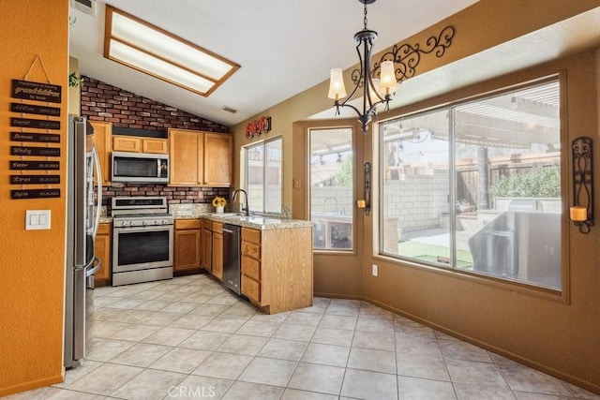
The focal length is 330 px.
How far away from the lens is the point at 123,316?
3262 mm

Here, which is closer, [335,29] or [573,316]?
[573,316]

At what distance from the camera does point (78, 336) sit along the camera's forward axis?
226 cm

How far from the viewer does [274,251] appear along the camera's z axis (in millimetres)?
3344

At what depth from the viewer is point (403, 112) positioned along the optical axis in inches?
131

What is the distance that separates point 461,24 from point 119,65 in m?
3.85

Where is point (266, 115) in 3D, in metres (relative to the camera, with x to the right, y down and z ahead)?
(-0.46, -1.17, 4.52)

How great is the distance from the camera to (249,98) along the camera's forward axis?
4.31m

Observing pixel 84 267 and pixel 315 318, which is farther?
pixel 315 318

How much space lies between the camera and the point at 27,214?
2.02 meters

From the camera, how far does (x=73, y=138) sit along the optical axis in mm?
2211

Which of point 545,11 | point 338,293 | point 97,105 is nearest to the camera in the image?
point 545,11

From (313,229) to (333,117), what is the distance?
52.3 inches

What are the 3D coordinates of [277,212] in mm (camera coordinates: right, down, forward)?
(-305, 169, 4535)

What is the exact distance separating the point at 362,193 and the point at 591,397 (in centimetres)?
239

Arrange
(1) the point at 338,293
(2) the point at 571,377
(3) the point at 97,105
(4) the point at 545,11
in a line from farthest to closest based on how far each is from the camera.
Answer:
(3) the point at 97,105
(1) the point at 338,293
(2) the point at 571,377
(4) the point at 545,11

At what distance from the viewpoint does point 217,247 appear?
4434mm

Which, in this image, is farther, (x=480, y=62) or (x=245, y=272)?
(x=245, y=272)

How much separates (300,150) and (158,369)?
8.74ft

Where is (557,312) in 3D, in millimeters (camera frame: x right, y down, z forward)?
(1726, 755, 2197)

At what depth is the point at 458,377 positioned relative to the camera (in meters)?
2.15

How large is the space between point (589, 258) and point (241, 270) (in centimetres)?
299

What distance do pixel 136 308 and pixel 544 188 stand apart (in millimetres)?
3871
